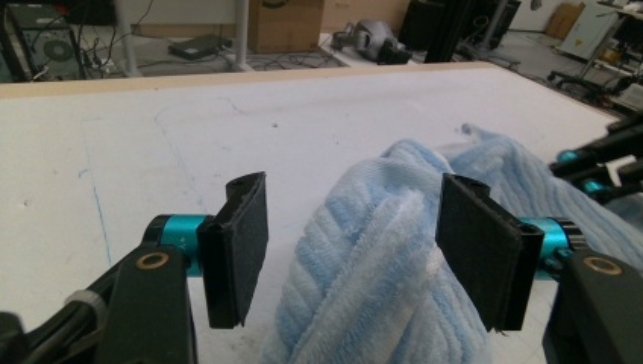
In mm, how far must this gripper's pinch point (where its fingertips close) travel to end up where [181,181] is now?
148

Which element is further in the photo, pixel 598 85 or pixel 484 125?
pixel 598 85

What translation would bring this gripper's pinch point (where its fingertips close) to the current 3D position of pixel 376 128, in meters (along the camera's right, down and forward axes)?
(0.046, -0.062, 0.219)

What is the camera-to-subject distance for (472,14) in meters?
3.201

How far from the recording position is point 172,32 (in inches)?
84.78

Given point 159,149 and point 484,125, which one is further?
point 484,125

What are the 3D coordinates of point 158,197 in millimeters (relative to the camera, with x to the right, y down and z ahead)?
(-102, 10, 204)

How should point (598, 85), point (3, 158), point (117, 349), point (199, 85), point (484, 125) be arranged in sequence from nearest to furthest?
point (117, 349)
point (3, 158)
point (199, 85)
point (484, 125)
point (598, 85)

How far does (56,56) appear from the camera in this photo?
1224 millimetres

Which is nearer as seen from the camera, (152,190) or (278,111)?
(152,190)

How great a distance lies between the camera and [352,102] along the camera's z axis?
37.2 cm

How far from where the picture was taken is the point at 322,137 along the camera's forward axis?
0.977 feet

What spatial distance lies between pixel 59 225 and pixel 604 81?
4.287 m

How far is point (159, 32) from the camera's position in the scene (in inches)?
84.07

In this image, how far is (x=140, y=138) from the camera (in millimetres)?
248

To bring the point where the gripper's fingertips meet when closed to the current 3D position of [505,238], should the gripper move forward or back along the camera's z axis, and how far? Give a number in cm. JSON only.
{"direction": "back", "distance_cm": 4.4}

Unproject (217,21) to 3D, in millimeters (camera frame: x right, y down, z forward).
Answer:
(-550, -846, 1730)

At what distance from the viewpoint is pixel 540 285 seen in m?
0.205

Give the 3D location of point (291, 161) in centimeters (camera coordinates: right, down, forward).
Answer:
(-2.3, -1.6, 26.0)

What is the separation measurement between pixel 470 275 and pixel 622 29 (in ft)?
14.761

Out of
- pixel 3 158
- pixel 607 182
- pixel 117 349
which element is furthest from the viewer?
pixel 607 182

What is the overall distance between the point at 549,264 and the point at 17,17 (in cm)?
165.4

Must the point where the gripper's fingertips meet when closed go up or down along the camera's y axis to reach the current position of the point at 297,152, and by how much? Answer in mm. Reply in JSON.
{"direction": "up", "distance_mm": 32}

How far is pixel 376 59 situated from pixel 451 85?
7.144ft

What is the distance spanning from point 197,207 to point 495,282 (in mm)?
175

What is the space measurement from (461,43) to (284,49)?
1.961 meters

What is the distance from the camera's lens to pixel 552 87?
3.074 metres
